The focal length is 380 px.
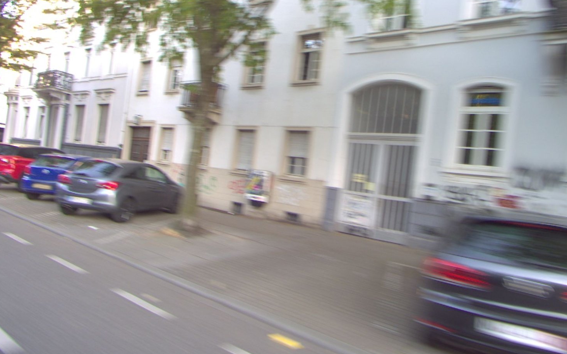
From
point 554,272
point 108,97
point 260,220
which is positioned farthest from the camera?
point 108,97

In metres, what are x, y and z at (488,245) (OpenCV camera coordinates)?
(1.85, 0.59, 3.32)

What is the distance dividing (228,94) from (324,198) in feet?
19.9

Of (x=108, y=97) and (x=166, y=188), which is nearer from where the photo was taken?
(x=166, y=188)

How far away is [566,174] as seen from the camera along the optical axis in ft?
25.9

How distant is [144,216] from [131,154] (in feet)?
33.0

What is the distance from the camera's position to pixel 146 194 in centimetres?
1019

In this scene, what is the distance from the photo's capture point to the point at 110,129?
20855mm

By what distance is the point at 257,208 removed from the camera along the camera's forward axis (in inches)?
534

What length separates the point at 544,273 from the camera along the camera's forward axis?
9.99 feet

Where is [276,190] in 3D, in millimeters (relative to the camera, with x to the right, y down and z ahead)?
(-225, 457, 13074)

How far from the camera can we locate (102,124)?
71.6 feet

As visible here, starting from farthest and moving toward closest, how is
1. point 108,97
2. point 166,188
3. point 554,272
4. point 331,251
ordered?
point 108,97
point 166,188
point 331,251
point 554,272

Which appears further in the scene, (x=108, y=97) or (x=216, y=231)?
(x=108, y=97)

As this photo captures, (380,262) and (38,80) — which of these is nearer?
(380,262)

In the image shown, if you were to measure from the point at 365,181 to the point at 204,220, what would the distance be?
487 cm

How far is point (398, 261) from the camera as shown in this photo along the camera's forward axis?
26.6ft

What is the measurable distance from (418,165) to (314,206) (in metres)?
3.50

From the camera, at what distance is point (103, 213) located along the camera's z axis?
10.5 meters

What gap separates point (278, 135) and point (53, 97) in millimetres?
17492

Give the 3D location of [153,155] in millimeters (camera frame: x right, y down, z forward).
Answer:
(-5995, -932, 18131)

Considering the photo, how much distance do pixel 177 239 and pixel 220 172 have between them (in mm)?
7108

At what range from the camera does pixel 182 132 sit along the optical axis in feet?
55.1
